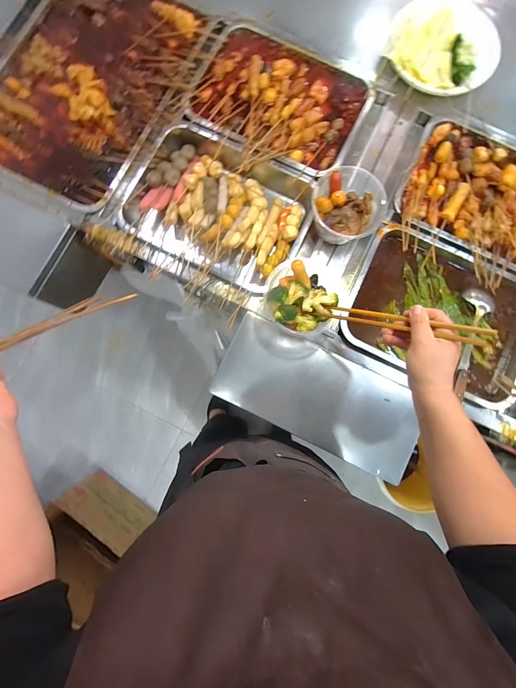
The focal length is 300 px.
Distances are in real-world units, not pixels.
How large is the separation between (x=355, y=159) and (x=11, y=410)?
83.2 cm

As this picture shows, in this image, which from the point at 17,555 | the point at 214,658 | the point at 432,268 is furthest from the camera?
the point at 432,268

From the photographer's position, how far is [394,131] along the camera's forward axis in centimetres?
71.1

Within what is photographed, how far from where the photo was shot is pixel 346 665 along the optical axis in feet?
0.544

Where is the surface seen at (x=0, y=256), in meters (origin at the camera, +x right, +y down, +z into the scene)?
(-1.163, -0.393, 1.360)

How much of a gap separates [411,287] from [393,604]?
61.6 cm

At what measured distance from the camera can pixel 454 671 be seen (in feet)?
0.550

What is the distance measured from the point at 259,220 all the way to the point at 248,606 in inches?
26.01

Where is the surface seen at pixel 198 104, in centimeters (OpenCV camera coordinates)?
(-13.9, -55.4, 69.7)

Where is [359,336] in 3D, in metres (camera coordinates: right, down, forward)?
(0.213, -0.015, 0.632)

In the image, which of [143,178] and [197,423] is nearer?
[143,178]

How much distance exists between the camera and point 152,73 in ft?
2.339

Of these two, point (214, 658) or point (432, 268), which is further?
point (432, 268)

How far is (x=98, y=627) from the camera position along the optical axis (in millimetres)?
188

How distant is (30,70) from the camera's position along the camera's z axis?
2.334ft

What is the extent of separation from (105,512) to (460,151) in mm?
1566

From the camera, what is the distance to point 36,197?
2.154 ft

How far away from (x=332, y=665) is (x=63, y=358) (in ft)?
5.263

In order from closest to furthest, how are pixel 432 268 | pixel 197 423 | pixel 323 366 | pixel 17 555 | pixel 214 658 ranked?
pixel 214 658
pixel 17 555
pixel 323 366
pixel 432 268
pixel 197 423

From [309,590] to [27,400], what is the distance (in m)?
1.656

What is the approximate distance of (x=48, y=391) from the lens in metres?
1.441

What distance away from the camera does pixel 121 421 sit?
56.05 inches
